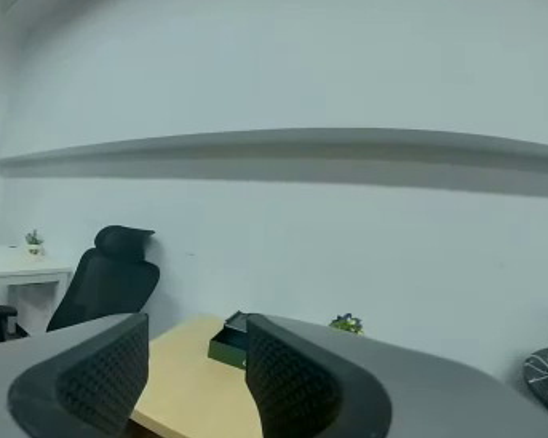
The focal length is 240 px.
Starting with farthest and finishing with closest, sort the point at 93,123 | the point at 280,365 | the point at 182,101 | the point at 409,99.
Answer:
the point at 93,123, the point at 182,101, the point at 409,99, the point at 280,365

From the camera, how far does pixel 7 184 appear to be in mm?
1371

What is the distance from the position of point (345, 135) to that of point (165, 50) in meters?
0.983

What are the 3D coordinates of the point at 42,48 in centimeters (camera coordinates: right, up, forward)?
(-213.0, 167.1, 127.0)

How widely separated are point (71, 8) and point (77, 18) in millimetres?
371

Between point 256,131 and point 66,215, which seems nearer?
point 256,131

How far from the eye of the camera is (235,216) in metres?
1.021

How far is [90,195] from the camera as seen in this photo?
116.4 centimetres

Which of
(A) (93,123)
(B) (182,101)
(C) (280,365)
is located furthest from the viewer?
(A) (93,123)

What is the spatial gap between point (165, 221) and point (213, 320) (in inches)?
20.01

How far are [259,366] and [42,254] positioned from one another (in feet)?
6.073

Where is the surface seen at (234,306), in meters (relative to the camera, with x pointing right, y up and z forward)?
(-0.154, -0.366, 0.987)

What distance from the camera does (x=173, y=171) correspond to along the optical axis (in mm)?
1087

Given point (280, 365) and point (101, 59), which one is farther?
point (101, 59)

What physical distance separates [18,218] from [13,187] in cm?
35.9

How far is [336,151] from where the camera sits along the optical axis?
3.238ft

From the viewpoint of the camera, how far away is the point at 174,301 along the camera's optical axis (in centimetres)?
102.6

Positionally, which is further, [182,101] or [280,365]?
[182,101]

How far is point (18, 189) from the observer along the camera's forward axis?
4.347ft

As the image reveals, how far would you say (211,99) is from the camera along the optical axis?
35.87 inches

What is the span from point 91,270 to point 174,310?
450 millimetres

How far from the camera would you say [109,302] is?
821 mm

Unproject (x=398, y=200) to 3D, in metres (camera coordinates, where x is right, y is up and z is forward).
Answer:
(0.484, 0.063, 0.942)
